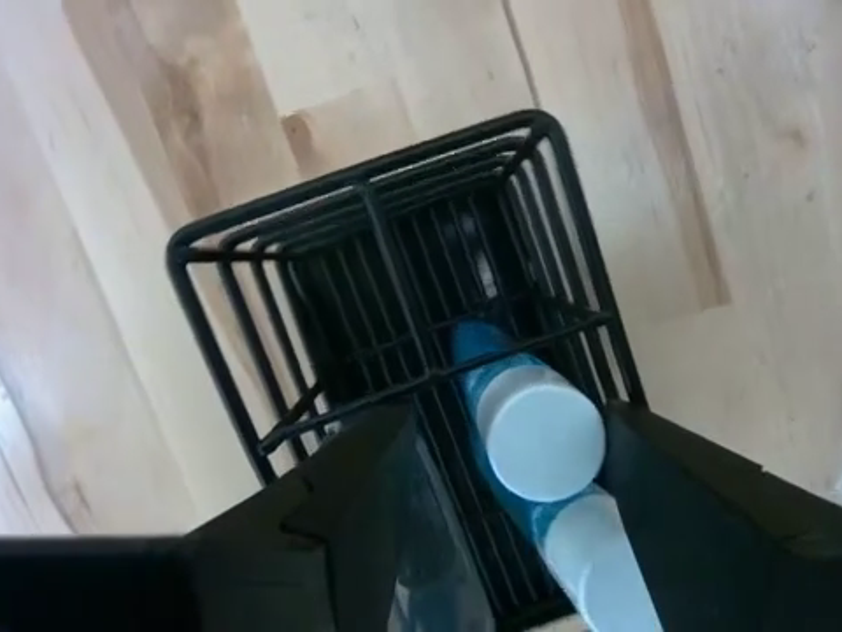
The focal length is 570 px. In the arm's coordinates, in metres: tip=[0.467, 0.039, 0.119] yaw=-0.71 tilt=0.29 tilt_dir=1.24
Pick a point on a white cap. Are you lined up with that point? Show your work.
White cap: at (537, 432)
Spot straight below the gripper: (511, 420)
Offset right in the image ≈ 0.005 m
Offset up in the image ≈ -0.001 m
Image right, in the arm's axes = (cos(yaw), sin(yaw)) = (cos(-0.71), sin(-0.71)) = (0.758, -0.652)
Image up, in the arm's axes = (-sin(yaw), cos(yaw)) = (0.652, 0.758)
Move = offset right × image right + offset up × image up = 0.005 × (0.758, -0.652) + (-0.001) × (0.652, 0.758) = (0.003, -0.004) m
Target = tip + move = (0.467, 0.039) + (0.003, -0.004) = (0.470, 0.035) m
Length of the move = √(0.003² + (-0.004)²) = 0.005 m
Lined up (within 0.02 m)? 0.005 < 0.02, so yes
